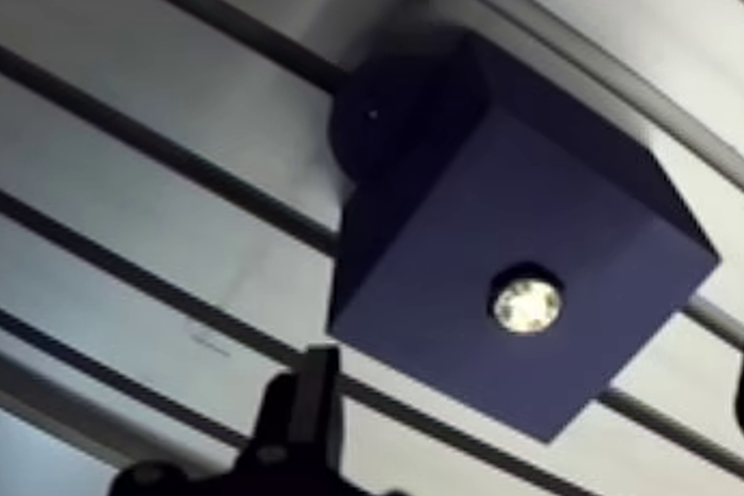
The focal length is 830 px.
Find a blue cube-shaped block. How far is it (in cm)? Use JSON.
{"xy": [507, 184], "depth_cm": 19.3}
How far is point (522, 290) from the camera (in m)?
0.204
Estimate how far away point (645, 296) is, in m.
0.209
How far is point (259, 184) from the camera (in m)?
0.269
